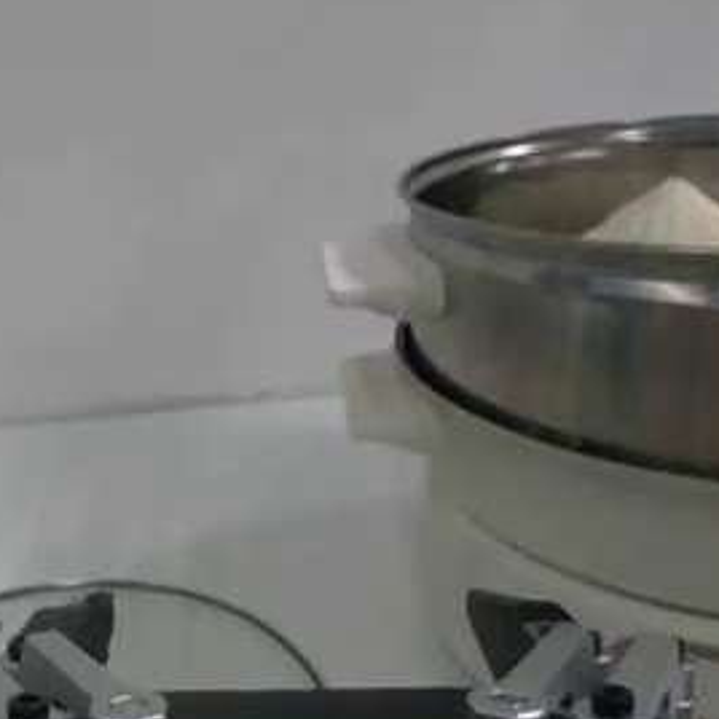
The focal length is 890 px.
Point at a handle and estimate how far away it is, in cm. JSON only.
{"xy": [379, 272], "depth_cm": 35.7}
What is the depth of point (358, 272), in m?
0.364
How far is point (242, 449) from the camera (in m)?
0.655
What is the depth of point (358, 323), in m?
0.712
